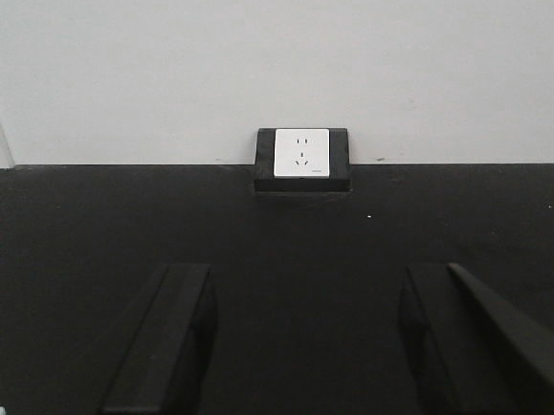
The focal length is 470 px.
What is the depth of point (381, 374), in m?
0.450
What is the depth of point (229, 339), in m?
0.488
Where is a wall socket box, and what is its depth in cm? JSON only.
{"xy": [297, 159], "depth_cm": 72.9}
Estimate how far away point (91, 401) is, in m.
0.071
